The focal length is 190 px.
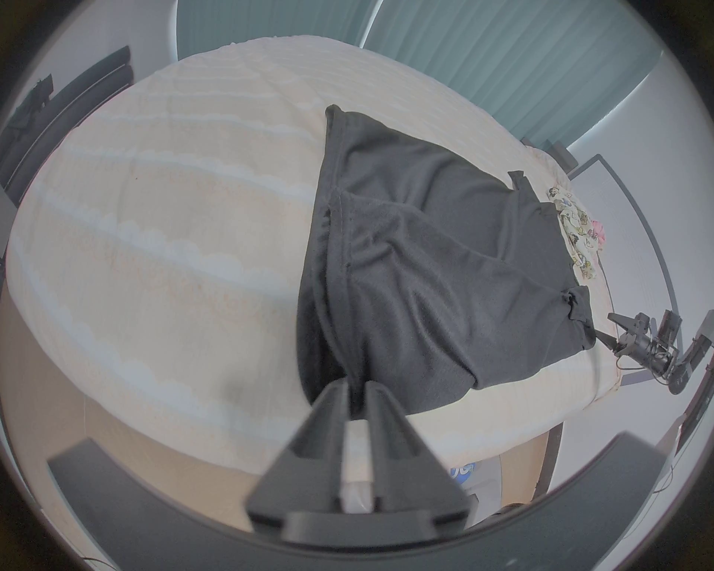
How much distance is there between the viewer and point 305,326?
101 millimetres

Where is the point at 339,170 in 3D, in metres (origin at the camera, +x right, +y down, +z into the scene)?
(-0.013, -0.094, 0.145)

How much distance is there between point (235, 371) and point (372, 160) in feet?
0.64

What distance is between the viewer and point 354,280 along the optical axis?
11.6cm

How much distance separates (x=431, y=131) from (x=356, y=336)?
0.36 meters

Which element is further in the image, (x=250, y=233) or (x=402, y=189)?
(x=402, y=189)

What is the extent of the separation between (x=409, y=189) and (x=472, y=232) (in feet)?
0.27

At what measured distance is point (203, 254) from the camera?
0.10 metres

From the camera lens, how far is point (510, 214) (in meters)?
0.23

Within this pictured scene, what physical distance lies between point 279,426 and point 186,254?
0.11 meters

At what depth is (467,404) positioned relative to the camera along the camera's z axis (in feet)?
0.39

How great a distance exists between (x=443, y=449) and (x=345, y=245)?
0.523 feet

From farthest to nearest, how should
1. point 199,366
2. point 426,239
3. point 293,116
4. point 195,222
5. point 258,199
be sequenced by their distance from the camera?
point 293,116, point 426,239, point 258,199, point 195,222, point 199,366

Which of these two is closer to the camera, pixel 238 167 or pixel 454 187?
pixel 238 167

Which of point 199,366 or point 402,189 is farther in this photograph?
point 402,189

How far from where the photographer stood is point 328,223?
0.13 metres

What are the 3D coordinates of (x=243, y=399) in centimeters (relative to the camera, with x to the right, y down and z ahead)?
(-5.8, 5.9, 8.2)

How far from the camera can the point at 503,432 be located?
122 millimetres

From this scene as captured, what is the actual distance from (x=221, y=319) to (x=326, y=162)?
0.14 m

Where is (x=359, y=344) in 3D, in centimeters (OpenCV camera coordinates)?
(0.2, 3.4, 10.6)

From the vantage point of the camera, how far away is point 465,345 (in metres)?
0.12

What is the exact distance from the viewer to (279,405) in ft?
0.29

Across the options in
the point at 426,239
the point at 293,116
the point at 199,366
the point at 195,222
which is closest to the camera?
the point at 199,366
